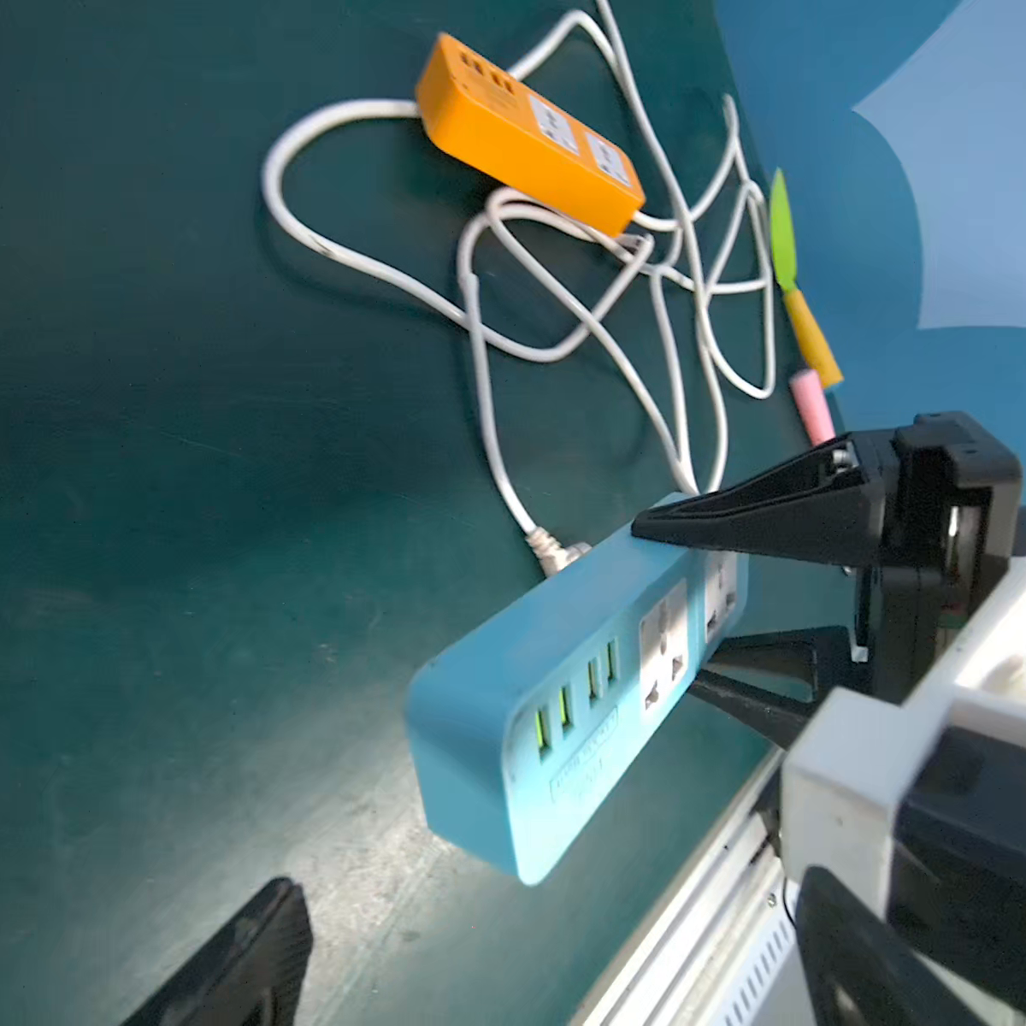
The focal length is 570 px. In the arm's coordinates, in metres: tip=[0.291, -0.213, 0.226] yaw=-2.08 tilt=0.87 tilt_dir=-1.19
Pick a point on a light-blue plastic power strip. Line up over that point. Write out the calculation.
Light-blue plastic power strip: pixel (534, 710)
Spot straight below the gripper: (412, 810)
Offset right in the picture ≈ 0.016 m
Offset up in the picture ≈ 0.023 m
Picture right, in the arm's axes = (cos(yaw), sin(yaw)) = (cos(-2.08), sin(-2.08)) = (-0.487, -0.873)
Picture up, in the arm's axes = (-sin(yaw), cos(yaw)) = (0.873, -0.487)
Move = offset right × picture right + offset up × picture up = 0.016 × (-0.487, -0.873) + 0.023 × (0.873, -0.487) = (0.012, -0.025) m
Goal = tip + move = (0.291, -0.213) + (0.012, -0.025) = (0.303, -0.238) m
Length of the move = √(0.012² + (-0.025)²) = 0.028 m
Lined up to begin with (within 0.02 m)? 0.028 ≥ 0.02, so no
